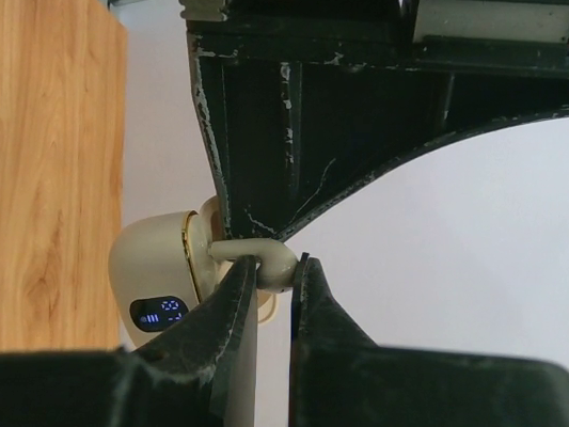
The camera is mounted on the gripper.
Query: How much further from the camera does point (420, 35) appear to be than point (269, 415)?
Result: 5.9 centimeters
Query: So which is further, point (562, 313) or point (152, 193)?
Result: Point (152, 193)
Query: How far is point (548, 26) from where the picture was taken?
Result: 8.4 centimeters
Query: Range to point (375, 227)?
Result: 60.5 centimeters
